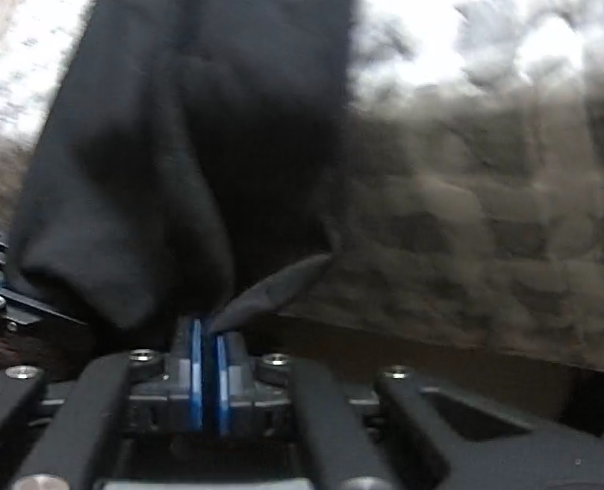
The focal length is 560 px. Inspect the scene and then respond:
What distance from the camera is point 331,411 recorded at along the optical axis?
0.081 metres

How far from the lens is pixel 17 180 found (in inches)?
13.94

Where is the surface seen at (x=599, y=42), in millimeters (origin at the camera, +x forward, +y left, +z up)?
(103, -67, 41)

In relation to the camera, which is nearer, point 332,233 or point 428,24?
point 428,24

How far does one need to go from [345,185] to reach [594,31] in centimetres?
8.9

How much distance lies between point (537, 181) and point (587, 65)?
0.105ft

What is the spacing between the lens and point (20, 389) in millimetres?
75

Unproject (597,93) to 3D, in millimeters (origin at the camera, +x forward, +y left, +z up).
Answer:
(105, -65, 30)

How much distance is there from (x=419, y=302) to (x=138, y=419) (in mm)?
130

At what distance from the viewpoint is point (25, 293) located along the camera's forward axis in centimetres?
22.3

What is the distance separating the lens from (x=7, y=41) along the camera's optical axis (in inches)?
15.96

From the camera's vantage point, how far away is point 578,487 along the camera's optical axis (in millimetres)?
56

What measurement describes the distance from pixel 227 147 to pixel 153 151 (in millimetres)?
39

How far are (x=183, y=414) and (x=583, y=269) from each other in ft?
0.362

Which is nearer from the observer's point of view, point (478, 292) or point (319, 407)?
point (319, 407)

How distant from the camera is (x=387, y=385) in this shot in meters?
0.091

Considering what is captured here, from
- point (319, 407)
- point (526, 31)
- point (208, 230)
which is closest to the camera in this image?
point (319, 407)

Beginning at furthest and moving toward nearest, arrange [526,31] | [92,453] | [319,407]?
[526,31], [319,407], [92,453]

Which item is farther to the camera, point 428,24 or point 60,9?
point 60,9

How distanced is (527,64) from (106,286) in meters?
0.174

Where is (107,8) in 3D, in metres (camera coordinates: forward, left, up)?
(0.255, 0.097, 0.122)

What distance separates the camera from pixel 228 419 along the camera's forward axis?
0.092 m

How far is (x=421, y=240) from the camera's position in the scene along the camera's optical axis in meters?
0.169
